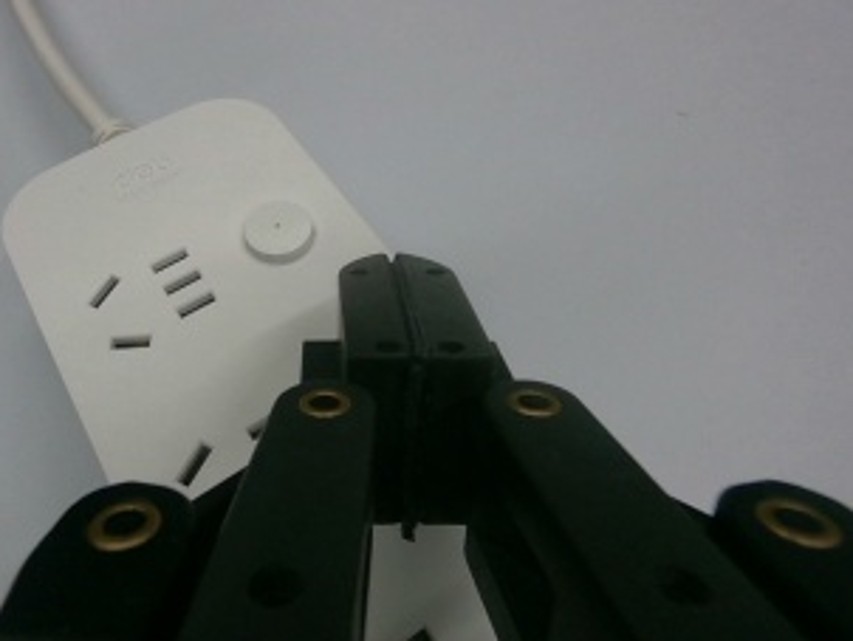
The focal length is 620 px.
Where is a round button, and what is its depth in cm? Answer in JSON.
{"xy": [278, 230], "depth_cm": 12.6}
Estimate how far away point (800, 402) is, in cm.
14.0
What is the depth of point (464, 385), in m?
0.08
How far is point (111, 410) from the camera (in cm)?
11.1
